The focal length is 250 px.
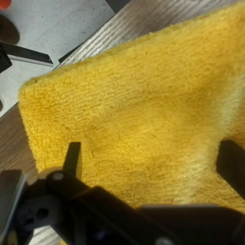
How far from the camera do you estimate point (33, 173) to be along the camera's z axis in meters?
0.197

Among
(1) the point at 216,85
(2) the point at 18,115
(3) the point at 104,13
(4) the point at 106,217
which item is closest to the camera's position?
(4) the point at 106,217

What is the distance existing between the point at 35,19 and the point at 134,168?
0.890 metres

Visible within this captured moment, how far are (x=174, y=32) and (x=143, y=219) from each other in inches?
4.45

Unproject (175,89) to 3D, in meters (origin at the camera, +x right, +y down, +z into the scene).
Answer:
(0.032, -0.020, 0.157)

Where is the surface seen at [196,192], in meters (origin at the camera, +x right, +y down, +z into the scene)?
(0.048, 0.046, 0.167)

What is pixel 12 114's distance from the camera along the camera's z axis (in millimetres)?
191

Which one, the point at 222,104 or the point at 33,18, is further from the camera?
the point at 33,18

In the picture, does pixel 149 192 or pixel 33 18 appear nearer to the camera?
pixel 149 192

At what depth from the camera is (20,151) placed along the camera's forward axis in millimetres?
195

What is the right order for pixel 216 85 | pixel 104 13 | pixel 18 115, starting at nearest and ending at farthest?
1. pixel 216 85
2. pixel 18 115
3. pixel 104 13

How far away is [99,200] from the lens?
0.091 metres

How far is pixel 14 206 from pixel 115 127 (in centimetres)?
8.7

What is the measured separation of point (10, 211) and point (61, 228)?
0.027 meters

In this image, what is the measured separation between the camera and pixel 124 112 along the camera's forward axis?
16.3cm

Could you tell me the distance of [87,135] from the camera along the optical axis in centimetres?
16.7

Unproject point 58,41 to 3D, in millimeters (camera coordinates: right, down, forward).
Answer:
(-232, -293, 890)

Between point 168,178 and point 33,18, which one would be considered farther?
point 33,18

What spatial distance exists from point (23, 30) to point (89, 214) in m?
0.966

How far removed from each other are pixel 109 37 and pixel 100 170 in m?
0.091

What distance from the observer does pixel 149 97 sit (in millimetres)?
160

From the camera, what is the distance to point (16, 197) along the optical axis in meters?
0.094

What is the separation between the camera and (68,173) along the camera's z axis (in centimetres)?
11.5
